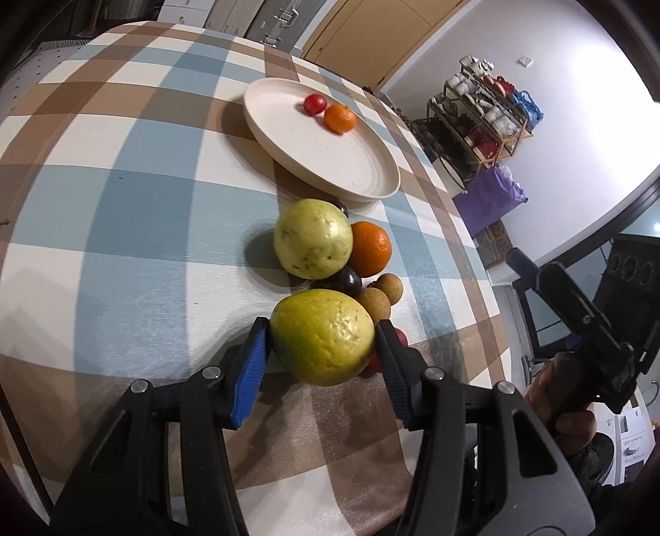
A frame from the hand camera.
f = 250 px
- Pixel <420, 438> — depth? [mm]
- around 178 millimetres
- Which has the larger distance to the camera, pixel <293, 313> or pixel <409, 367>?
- pixel <293, 313>
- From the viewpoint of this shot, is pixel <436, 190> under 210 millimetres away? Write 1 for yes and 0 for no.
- 0
